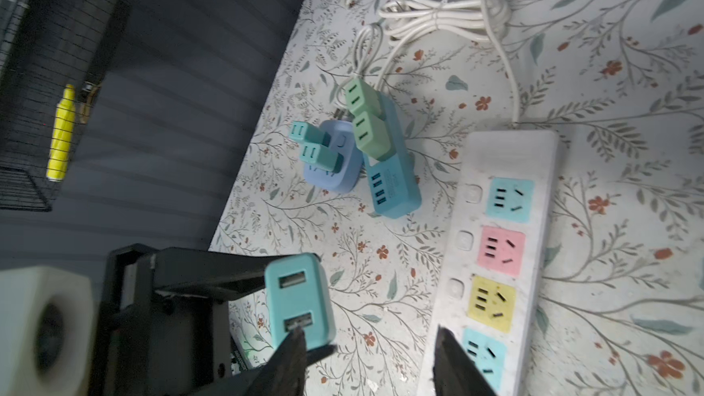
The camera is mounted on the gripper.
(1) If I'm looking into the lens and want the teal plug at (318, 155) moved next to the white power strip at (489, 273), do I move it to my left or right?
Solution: left
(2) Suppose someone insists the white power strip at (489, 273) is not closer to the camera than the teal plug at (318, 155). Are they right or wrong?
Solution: wrong
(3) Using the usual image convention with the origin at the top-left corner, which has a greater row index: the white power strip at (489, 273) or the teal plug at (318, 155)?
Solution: the white power strip
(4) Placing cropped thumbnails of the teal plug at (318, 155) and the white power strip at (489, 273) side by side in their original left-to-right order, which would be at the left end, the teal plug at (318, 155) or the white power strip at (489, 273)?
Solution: the teal plug
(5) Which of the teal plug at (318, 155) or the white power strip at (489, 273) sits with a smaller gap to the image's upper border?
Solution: the teal plug
